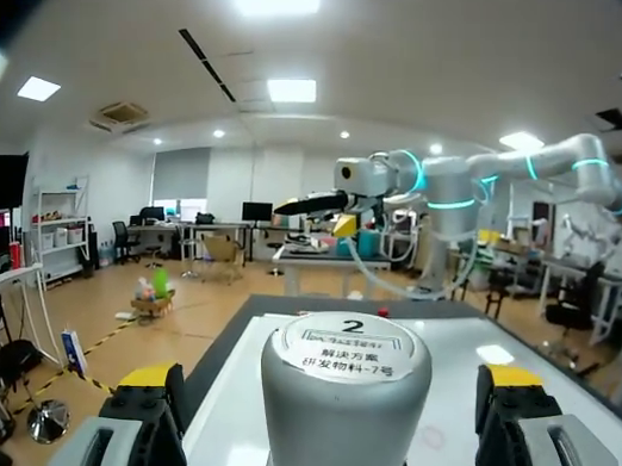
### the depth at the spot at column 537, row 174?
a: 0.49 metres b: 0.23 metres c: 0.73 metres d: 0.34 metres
a

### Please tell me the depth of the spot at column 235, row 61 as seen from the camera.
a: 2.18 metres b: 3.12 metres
a

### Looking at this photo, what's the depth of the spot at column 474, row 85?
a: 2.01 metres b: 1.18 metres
a

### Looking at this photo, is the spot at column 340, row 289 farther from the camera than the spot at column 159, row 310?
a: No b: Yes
b

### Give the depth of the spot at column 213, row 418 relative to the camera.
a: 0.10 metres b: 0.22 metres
b

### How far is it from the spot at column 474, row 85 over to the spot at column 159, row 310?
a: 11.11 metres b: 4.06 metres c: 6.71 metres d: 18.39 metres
b

